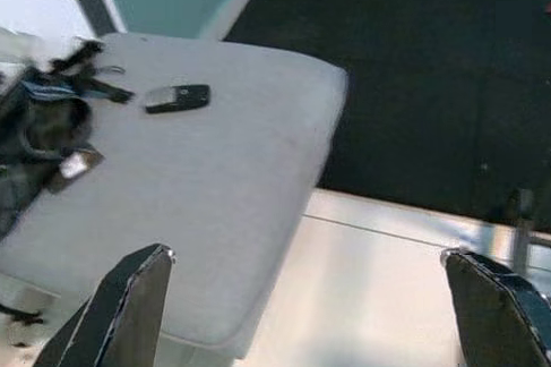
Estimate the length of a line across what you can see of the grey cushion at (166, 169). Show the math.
Physical size ≈ 32.1 cm
Edge pixels: (91, 139), (297, 221)
Apparent size = sqrt((297 - 91)^2 + (221 - 139)^2) = 222 px
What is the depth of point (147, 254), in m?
0.101
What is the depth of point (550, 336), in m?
0.075
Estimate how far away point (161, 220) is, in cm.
56.9
